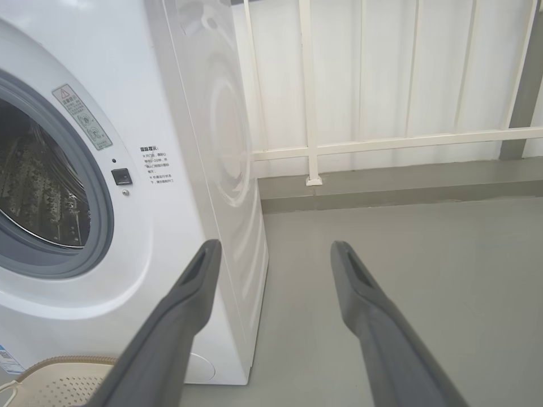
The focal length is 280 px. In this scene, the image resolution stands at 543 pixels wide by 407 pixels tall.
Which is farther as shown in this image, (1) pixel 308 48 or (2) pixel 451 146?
(2) pixel 451 146

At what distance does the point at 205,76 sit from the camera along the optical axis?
41.7 centimetres

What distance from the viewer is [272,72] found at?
1145 millimetres

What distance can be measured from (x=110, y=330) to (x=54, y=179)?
0.484 metres

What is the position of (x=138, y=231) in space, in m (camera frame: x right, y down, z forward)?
(-0.194, 0.041, 0.397)

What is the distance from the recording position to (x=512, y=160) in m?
1.252

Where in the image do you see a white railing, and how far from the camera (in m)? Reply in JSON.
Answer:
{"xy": [410, 141], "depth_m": 1.170}

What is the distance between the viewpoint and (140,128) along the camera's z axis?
0.316 meters

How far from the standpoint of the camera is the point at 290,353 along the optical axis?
1.950ft

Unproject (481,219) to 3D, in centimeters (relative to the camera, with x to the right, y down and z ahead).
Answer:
(74.2, 5.7, 97.8)

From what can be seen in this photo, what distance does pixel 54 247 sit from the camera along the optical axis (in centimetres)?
51.3

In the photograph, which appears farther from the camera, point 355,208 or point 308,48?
point 355,208

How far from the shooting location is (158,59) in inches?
11.41

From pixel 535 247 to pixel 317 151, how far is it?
0.806 metres

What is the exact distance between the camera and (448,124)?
45.52 inches

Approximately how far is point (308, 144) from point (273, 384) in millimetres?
928

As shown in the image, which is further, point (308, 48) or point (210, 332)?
point (308, 48)

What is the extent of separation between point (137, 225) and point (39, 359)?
1.481 feet
